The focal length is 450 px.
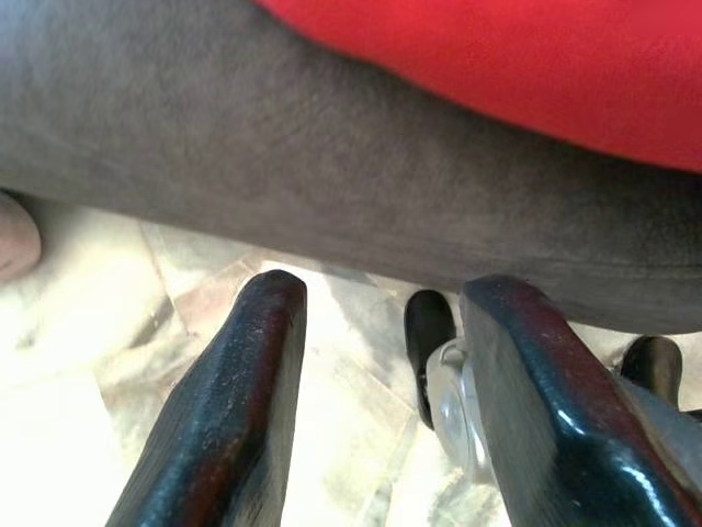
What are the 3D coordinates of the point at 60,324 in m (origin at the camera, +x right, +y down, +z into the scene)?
(-0.468, 0.102, 0.706)

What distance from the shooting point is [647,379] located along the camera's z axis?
0.586 metres

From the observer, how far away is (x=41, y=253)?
2.359 feet

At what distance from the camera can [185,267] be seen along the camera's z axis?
68.6 cm

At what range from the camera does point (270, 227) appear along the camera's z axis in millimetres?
272

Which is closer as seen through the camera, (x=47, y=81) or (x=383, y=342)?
(x=47, y=81)

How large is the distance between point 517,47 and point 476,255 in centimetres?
12.6

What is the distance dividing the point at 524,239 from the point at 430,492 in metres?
0.522

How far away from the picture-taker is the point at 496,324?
0.255ft

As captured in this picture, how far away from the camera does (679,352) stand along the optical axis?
0.599 metres

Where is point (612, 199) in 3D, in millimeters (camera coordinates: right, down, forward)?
(122, -29, 207)

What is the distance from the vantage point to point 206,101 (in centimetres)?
22.6

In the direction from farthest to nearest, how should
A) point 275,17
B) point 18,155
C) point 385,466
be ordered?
point 385,466 → point 18,155 → point 275,17

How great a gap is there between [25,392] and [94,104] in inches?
26.33

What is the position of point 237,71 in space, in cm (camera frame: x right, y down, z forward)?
(-5.7, -9.3, 21.7)

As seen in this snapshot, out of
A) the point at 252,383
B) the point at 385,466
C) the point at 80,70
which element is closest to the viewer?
the point at 252,383

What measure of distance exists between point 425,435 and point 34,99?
577 millimetres

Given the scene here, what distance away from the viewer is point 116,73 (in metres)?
0.233

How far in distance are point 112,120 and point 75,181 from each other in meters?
0.068

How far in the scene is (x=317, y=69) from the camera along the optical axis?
0.209 m

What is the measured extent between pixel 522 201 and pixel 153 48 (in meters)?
0.199

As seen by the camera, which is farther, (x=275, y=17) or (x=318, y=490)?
(x=318, y=490)
